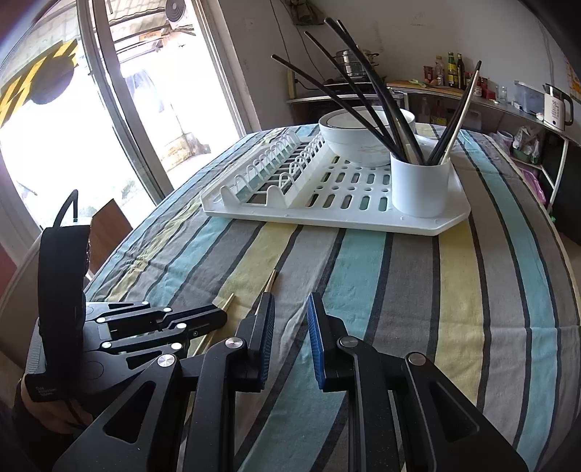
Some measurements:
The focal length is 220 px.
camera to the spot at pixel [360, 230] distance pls 23.3 cm
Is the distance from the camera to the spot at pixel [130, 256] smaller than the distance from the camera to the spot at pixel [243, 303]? Nope
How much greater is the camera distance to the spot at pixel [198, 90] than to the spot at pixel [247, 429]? 127.6 cm
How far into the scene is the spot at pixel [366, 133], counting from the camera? 25.3 cm
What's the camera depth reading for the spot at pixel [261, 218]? 27.5 cm
